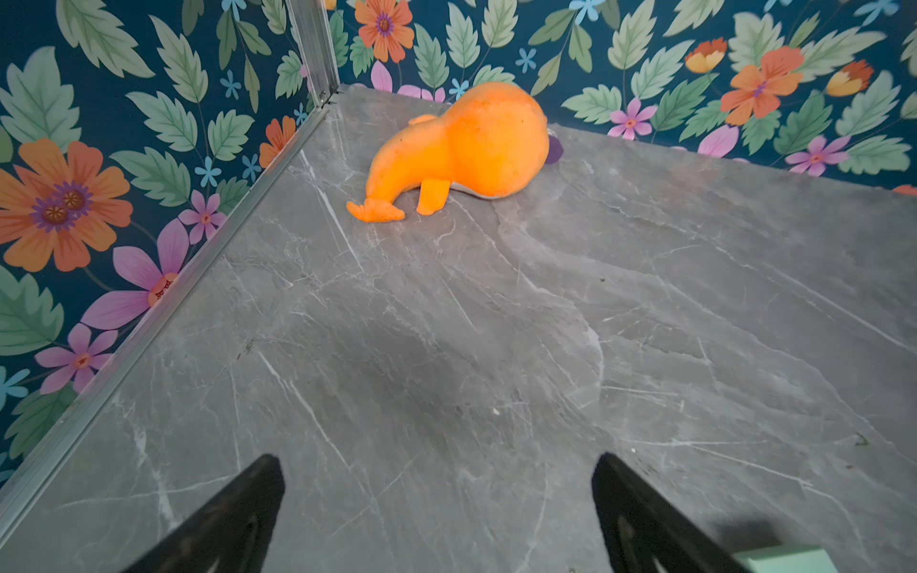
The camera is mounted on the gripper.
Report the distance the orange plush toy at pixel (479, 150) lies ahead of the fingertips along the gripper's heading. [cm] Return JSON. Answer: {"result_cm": 28.0}
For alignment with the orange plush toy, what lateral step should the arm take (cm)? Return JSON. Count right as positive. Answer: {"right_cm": 3.6}
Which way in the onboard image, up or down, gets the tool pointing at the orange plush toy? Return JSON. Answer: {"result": "up"}
